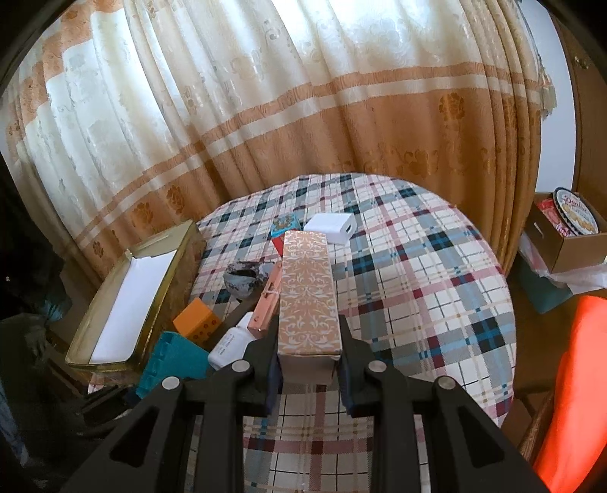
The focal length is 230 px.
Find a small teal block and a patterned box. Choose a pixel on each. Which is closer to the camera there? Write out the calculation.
Small teal block: pixel (283, 223), depth ≈ 28.6 cm
Patterned box: pixel (308, 325), depth ≈ 9.3 cm
Comparison: 9.3 < 28.6
Closer: patterned box
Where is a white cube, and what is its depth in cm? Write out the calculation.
Location: (338, 228)
Opposite edges: (303, 228), (356, 228)
Size in the image = 356 - 303 = 53 px
Real size ≈ 6.2 cm
Distance from the camera = focal length * real size / size in the image = 230 * 6.2 / 53 = 26.9 cm
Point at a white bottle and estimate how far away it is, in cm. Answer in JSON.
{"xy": [230, 348], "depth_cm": 16.0}
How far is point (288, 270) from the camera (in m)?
0.114
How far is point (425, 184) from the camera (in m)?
0.546
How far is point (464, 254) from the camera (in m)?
0.177
